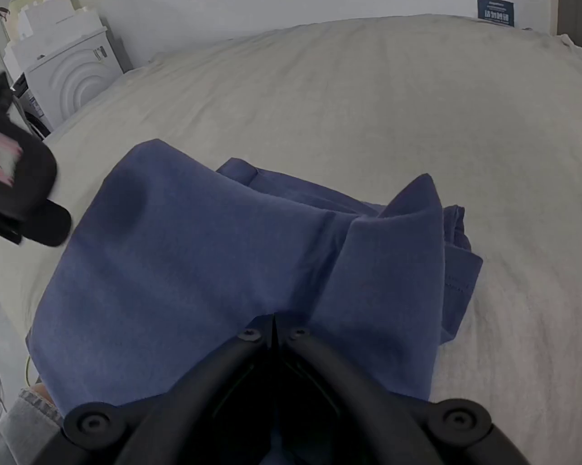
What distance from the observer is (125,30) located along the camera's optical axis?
37.39 inches

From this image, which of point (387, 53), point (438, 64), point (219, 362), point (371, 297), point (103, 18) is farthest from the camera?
point (103, 18)

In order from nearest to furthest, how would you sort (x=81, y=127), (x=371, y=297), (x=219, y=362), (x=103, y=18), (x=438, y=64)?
(x=219, y=362), (x=371, y=297), (x=438, y=64), (x=81, y=127), (x=103, y=18)

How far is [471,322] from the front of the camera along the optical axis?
4.17 inches

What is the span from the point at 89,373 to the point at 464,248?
0.759 feet

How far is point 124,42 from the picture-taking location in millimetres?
1018

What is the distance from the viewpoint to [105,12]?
33.27 inches

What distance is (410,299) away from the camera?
10.1 cm

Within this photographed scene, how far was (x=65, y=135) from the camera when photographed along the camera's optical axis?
0.52 metres

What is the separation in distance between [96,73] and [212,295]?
149.1 centimetres

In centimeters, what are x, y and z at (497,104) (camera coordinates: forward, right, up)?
(20.0, 23.1, 13.2)

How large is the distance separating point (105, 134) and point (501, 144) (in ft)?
1.89

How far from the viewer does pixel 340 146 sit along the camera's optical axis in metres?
0.20

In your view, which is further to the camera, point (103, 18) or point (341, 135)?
point (103, 18)

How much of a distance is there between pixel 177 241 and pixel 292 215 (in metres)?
0.07

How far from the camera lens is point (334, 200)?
6.25 inches

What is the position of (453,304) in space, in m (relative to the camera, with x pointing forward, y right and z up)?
(0.109, 0.079, -0.037)

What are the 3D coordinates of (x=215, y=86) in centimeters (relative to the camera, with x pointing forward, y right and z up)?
(36.4, -12.2, 23.7)

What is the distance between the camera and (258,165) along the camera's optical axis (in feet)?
0.67

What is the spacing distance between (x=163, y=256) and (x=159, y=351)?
5.5cm

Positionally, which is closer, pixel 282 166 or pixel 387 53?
pixel 282 166

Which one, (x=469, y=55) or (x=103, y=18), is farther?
(x=103, y=18)

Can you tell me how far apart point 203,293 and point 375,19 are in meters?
0.99
